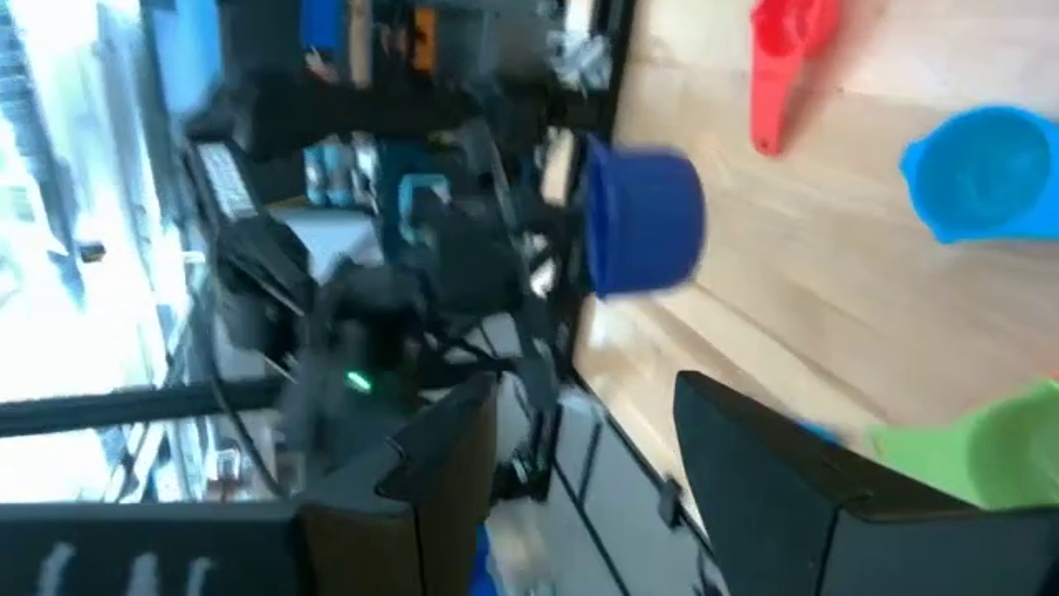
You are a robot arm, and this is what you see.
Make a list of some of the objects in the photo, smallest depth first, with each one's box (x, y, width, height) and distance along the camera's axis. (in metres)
- green measuring cup: [870, 379, 189, 131]; 0.263 m
- blue measuring cup: [900, 106, 159, 137]; 0.287 m
- red measuring spoon: [751, 0, 88, 156]; 0.391 m

